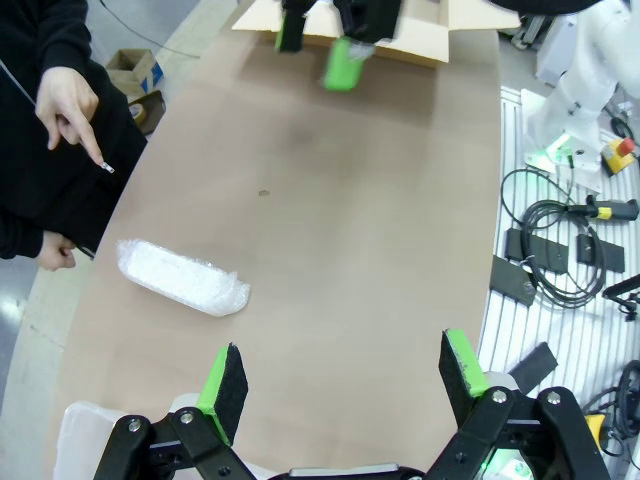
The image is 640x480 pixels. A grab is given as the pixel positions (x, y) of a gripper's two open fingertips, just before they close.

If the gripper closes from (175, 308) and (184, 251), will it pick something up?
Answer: Yes

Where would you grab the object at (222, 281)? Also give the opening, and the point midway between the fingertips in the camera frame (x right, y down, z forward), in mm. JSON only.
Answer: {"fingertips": [[165, 304], [185, 251]], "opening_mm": 75, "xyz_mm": [-190, 44, 450]}

